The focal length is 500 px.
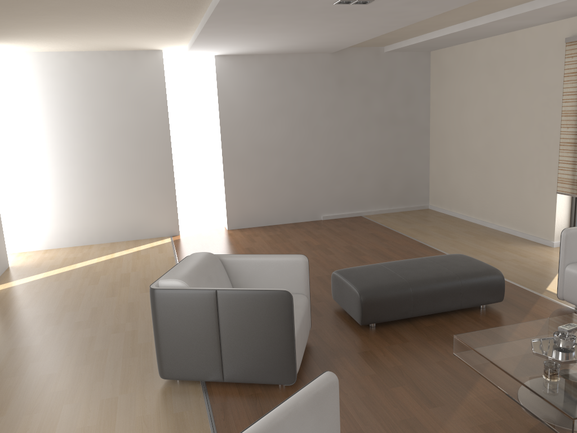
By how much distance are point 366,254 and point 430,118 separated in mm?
3279

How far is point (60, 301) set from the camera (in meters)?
4.82

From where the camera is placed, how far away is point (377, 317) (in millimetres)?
3804

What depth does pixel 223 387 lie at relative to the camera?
3.15 meters

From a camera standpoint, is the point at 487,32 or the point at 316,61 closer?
the point at 487,32

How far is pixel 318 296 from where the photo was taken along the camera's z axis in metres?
4.62

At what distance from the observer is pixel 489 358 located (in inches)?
108

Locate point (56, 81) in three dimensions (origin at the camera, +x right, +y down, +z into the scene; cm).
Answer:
(-303, -176, 651)

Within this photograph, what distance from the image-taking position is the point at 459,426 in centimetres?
265

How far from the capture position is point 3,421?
2.90 meters

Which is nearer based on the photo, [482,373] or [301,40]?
[482,373]

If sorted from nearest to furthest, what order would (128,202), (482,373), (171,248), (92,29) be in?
1. (482,373)
2. (92,29)
3. (171,248)
4. (128,202)

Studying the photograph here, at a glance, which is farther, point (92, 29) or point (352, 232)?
point (352, 232)

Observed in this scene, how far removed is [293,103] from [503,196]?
3207 millimetres

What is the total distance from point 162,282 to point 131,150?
14.0 ft

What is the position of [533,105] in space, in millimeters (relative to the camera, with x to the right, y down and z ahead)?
(2891, -1305, 5888)

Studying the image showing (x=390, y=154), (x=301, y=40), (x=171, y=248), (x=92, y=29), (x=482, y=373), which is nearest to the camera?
(x=482, y=373)

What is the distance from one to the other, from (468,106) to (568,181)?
6.71 feet

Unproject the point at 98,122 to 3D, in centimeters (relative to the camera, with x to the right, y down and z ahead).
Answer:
(-256, -127, 674)

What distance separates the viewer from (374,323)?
3.83 meters

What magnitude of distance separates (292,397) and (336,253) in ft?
13.8

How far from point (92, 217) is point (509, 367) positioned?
5.85 meters

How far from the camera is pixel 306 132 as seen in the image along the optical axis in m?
7.55
